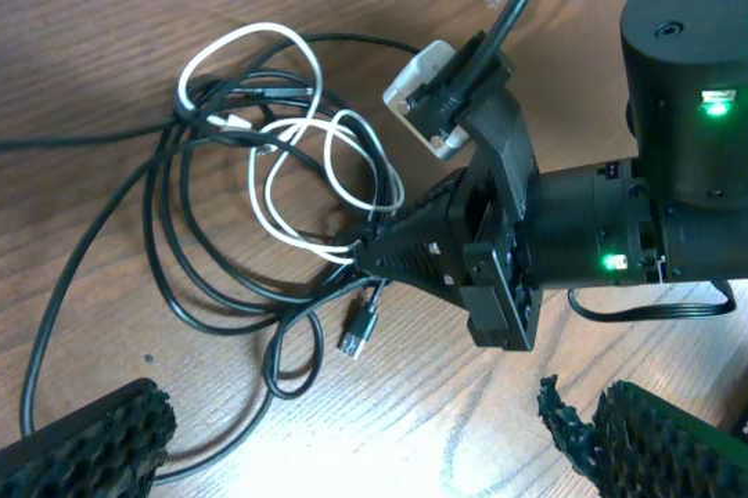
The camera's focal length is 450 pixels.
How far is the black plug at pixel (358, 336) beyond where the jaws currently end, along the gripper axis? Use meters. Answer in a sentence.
Only counting the approach direction, the black plug at pixel (358, 336) is forward of the fingertip plane by 0.159 meters.
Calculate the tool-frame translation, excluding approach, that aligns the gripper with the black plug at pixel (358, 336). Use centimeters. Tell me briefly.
Go 1.8 centimeters to the left and 10.1 centimeters down.
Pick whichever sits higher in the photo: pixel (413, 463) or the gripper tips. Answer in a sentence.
In the photo, the gripper tips appear higher than pixel (413, 463).
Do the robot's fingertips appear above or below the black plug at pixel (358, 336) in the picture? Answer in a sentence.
The robot's fingertips appear below the black plug at pixel (358, 336) in the picture.
